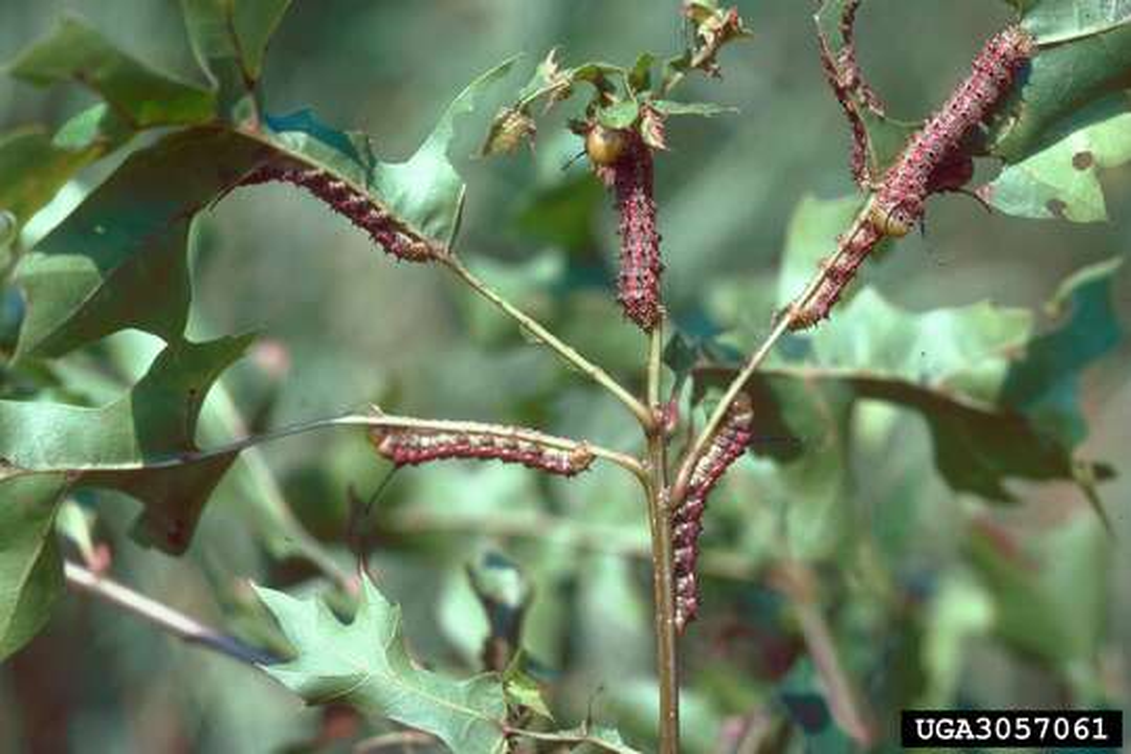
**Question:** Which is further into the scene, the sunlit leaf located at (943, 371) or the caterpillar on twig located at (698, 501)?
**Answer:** The sunlit leaf

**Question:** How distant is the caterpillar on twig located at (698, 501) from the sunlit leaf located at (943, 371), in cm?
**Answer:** 14.5 centimetres

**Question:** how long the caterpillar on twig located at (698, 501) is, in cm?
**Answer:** 3.9 centimetres

